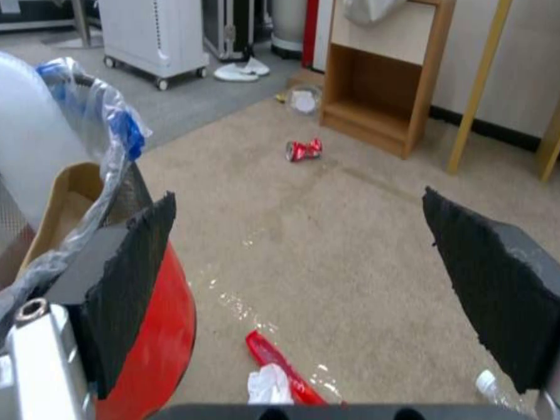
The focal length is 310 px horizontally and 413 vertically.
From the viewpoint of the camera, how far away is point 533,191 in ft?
3.65

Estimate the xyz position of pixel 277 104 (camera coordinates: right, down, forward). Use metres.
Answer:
(-0.013, -0.404, 1.562)

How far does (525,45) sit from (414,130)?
1.900 feet

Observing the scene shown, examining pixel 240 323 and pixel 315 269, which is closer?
pixel 240 323

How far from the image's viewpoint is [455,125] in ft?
4.96

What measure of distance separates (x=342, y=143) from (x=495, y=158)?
0.64m

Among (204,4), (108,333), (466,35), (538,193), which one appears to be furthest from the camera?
(204,4)

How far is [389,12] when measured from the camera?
1057mm

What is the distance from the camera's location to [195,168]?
106.8 cm

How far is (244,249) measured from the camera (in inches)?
31.35

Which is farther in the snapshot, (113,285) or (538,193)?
(538,193)

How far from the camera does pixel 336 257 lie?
2.631 feet

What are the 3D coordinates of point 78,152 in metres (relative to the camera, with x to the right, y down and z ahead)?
(-0.213, -0.045, 0.319)

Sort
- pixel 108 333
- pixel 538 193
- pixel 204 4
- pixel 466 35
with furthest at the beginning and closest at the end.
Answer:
pixel 204 4
pixel 466 35
pixel 538 193
pixel 108 333

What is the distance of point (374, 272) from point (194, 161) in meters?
0.68

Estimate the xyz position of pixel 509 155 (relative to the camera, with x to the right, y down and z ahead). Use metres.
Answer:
(0.979, -0.175, 1.313)

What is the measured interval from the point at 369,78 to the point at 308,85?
29.9 cm

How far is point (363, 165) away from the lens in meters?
1.16

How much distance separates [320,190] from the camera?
1018 mm

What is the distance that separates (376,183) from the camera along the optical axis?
1.07 meters

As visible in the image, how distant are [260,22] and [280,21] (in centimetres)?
31.9

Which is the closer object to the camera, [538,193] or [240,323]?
[240,323]

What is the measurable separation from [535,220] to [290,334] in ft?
2.90
